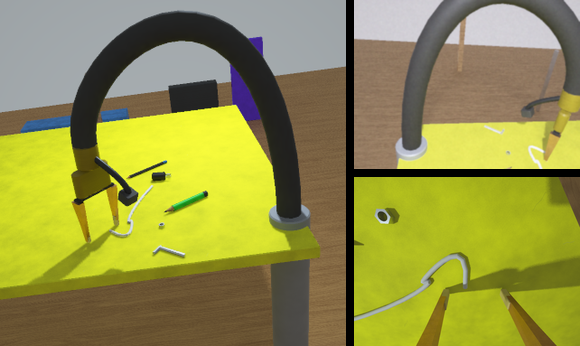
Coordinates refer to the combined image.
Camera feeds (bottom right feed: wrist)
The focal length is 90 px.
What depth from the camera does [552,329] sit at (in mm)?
178

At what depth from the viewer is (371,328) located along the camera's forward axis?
15.3 centimetres

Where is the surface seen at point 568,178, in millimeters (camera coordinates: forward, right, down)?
(857, 1008, -823)

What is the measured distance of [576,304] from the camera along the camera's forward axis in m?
0.154

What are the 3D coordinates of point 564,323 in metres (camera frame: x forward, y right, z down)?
(0.172, 0.192, 0.123)

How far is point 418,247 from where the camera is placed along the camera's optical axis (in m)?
0.104

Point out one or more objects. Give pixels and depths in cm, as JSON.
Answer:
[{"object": "nut", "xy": [381, 217], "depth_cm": 8.8}]

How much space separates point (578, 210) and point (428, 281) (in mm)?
1662

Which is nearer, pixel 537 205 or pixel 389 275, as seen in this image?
pixel 537 205

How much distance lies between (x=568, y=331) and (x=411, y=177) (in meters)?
0.364

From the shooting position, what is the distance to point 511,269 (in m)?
0.122

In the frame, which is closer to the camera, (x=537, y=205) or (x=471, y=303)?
(x=537, y=205)

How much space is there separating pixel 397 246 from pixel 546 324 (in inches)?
11.21

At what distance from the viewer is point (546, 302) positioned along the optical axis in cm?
14.8

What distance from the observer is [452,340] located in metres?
0.176

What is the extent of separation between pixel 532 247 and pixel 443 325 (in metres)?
0.190

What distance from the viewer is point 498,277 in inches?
4.94
